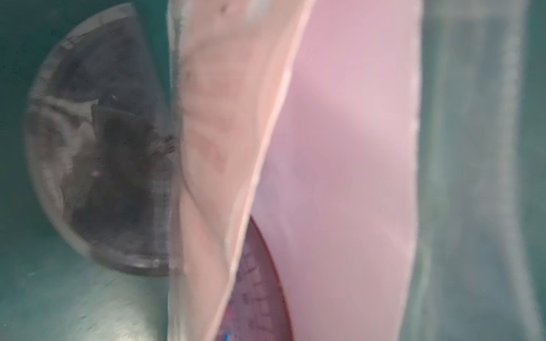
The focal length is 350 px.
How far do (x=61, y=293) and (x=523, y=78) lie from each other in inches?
8.62

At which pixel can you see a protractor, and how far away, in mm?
(98, 156), 122 mm

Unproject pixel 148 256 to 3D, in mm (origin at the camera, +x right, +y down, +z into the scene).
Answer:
(-50, 32, 133)

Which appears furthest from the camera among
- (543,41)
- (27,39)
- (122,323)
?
(543,41)

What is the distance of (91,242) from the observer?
0.12 m

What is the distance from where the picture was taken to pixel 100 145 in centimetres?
12.2

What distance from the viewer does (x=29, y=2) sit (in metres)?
0.11

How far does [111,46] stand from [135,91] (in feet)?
0.06

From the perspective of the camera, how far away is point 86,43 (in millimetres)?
118

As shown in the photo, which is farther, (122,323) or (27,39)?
(122,323)

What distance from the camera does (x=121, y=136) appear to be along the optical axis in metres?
0.12

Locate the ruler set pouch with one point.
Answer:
(345, 156)

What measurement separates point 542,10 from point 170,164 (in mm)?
175

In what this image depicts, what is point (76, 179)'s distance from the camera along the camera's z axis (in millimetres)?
119

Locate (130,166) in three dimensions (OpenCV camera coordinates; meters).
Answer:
(-0.054, -0.002, 0.127)

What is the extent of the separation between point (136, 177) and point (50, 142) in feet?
0.11

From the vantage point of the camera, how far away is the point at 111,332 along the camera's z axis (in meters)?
0.13

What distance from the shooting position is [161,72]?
129 millimetres

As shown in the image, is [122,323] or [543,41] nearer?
[122,323]
